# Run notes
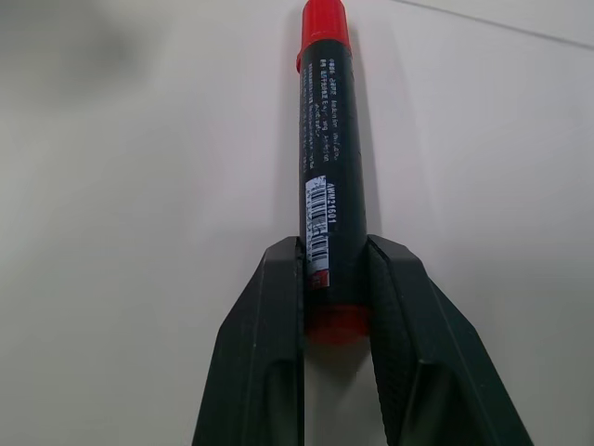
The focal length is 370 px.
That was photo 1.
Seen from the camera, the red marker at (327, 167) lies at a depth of 0.096m.
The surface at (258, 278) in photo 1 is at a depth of 0.072m.
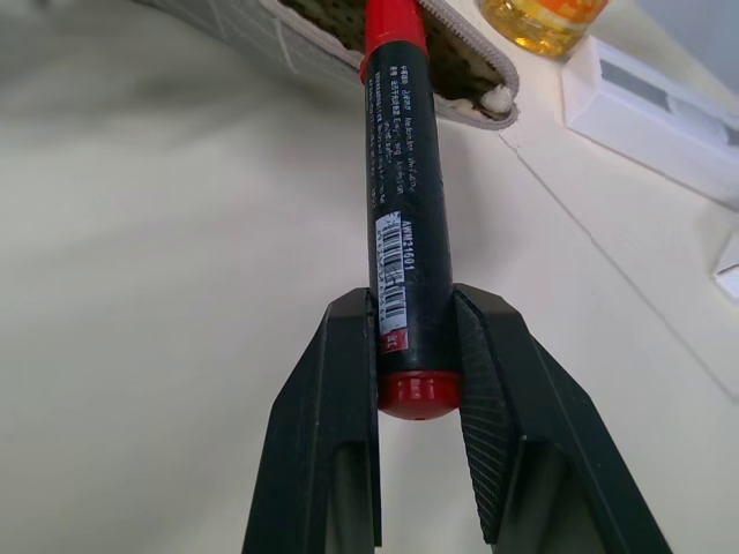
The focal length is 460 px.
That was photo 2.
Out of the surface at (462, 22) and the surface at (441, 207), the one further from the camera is the surface at (462, 22).
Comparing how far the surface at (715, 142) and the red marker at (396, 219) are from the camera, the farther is the surface at (715, 142).
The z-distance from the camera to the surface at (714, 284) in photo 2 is 0.311m.
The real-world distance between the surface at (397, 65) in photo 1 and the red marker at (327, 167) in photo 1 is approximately 0.078m.
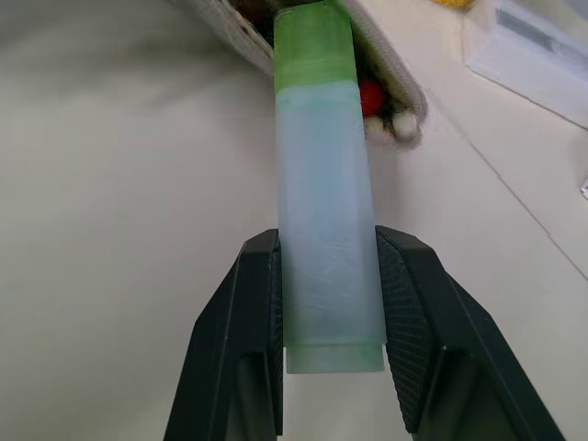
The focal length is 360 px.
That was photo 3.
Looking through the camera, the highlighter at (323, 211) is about 0.088m away.
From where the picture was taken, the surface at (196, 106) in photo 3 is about 0.193m away.
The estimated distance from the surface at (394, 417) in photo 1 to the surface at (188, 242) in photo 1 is 0.072m.
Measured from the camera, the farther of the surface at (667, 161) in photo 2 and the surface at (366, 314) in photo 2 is the surface at (667, 161) in photo 2.
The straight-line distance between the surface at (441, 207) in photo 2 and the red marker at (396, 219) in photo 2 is 0.012m.
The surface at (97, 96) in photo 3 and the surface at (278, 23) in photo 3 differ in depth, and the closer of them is the surface at (278, 23) in photo 3.
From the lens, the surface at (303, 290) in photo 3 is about 0.082m away.
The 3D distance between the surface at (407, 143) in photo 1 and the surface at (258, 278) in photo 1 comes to 0.081m.
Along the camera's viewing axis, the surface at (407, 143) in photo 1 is 0.127m out.
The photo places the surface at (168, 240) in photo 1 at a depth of 0.111m.
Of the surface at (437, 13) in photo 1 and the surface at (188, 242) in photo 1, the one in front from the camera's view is the surface at (188, 242) in photo 1.
